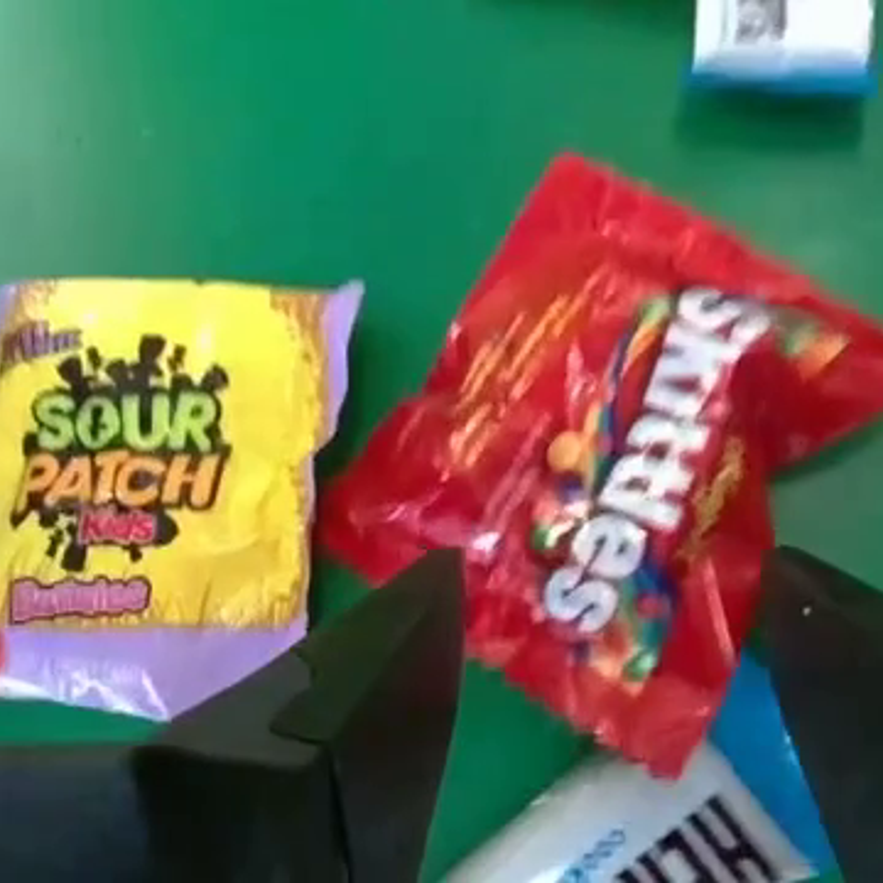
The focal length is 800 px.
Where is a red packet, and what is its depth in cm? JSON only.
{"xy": [656, 366], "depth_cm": 12.1}
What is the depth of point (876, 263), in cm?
13.4
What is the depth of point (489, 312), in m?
0.135
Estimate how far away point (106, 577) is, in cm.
13.0
